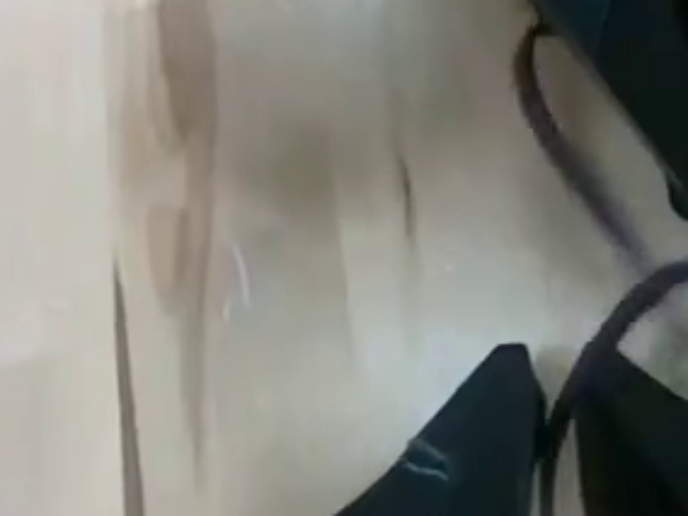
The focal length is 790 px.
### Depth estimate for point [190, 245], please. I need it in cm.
roughly 14.5 cm

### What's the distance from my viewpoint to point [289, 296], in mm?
roughly 135 mm

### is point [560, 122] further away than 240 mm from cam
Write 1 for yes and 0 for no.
0

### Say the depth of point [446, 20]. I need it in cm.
roughly 13.5 cm

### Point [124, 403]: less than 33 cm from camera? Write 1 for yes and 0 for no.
1

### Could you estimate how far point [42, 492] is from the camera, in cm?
roughly 14.5 cm

